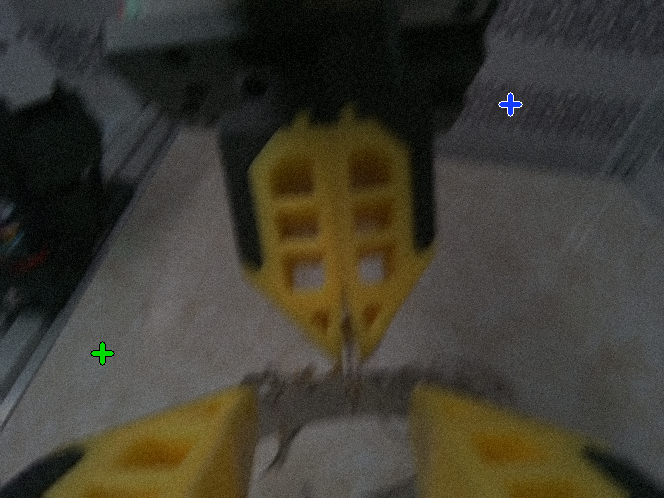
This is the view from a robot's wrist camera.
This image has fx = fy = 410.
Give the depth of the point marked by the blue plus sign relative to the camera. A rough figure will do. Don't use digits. twenty-five inches
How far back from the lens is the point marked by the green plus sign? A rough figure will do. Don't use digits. thirteen inches
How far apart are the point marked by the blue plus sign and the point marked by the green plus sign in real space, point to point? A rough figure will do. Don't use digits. twenty-five inches
